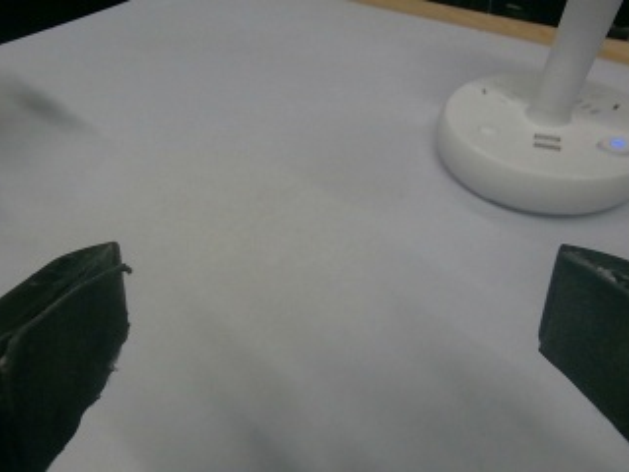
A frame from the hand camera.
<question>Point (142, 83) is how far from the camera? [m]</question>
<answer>Somewhere near 0.369 meters.</answer>
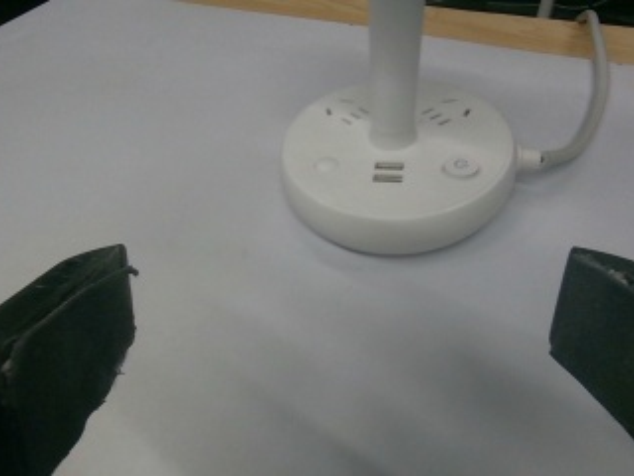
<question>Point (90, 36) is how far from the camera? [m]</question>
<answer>Somewhere near 0.430 meters.</answer>
